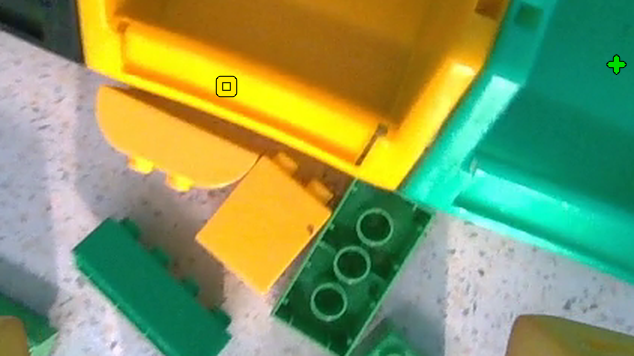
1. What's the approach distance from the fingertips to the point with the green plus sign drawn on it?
14.3 centimeters.
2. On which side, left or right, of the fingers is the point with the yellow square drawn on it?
Left.
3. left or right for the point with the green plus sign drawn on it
Right.
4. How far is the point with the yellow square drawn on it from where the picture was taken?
20.1 centimeters.
